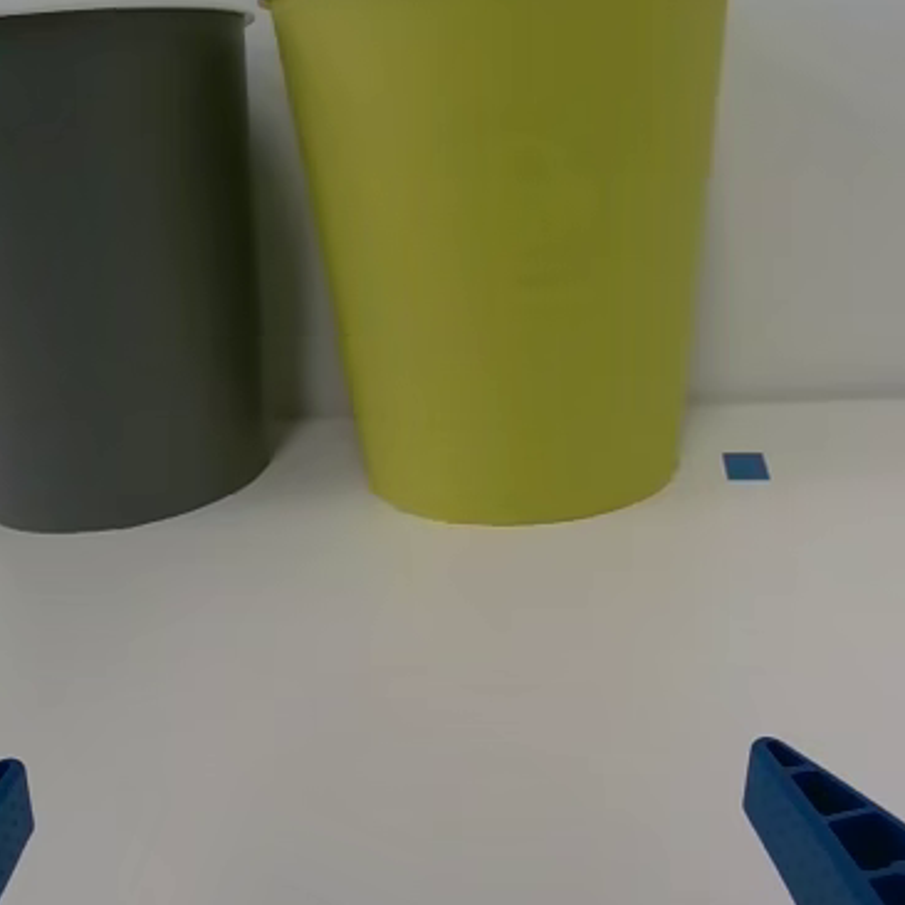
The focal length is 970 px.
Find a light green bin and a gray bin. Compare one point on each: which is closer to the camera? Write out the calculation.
Light green bin: at (505, 238), depth ≈ 38.1 cm
Gray bin: at (75, 275), depth ≈ 42.5 cm
Depths: 38.1 < 42.5
Answer: light green bin
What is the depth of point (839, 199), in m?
0.52
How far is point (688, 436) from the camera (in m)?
0.53
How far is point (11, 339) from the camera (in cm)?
43.6
